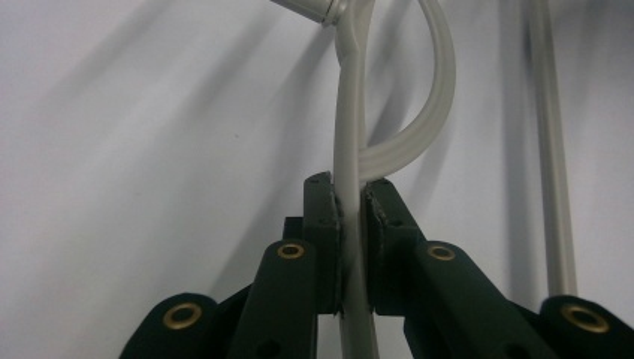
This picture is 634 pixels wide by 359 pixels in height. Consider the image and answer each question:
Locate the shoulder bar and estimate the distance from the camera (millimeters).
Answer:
(352, 150), 86 millimeters

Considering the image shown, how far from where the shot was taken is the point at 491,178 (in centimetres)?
15.0

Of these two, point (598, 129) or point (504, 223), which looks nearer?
point (504, 223)

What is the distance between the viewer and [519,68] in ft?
0.585

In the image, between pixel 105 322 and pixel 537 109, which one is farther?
pixel 537 109

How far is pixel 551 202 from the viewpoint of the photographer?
0.146 metres

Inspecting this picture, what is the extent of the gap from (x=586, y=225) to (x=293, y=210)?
0.429 feet

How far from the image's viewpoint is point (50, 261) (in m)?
0.125

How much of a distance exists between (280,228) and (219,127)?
5.7 cm

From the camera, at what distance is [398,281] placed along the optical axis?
0.237ft

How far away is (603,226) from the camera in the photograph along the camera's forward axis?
14.4cm

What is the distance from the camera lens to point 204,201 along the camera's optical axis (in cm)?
13.9

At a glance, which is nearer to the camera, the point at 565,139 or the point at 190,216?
the point at 190,216

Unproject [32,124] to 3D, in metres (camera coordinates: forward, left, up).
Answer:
(0.148, 0.131, 0.025)

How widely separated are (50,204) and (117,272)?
0.044 metres

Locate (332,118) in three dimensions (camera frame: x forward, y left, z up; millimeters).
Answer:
(159, -8, 30)

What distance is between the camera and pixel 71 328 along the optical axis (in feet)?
0.383

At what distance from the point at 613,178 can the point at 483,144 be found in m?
0.063
